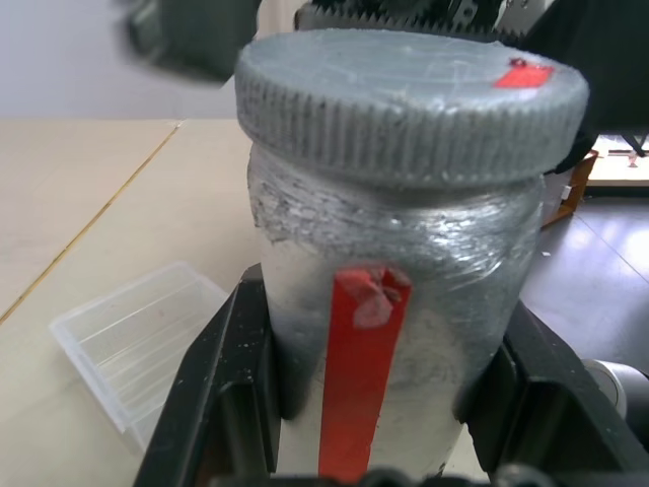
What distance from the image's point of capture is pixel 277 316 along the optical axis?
0.210 feet

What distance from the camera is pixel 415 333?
5.7cm

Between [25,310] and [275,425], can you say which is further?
[25,310]

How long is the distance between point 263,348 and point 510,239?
41mm

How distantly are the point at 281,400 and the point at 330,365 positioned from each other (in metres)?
0.020

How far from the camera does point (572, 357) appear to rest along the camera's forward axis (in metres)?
0.063

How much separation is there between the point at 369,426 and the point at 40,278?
36.2 centimetres

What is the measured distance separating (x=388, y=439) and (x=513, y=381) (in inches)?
0.94

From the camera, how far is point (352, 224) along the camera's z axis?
0.053 m

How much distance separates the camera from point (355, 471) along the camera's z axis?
75mm

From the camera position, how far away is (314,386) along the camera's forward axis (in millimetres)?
65

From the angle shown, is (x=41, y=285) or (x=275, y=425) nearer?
(x=275, y=425)

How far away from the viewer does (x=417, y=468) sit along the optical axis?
3.03 inches

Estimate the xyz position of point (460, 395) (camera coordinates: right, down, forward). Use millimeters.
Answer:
(23, 25, 67)

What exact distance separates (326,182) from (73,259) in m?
0.377

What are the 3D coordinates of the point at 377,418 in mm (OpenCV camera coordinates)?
(9, 29, 66)

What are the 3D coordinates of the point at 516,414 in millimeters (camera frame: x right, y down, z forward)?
(30, 27, 63)

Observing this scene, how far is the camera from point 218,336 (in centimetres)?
6.6

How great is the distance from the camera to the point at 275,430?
2.81 inches
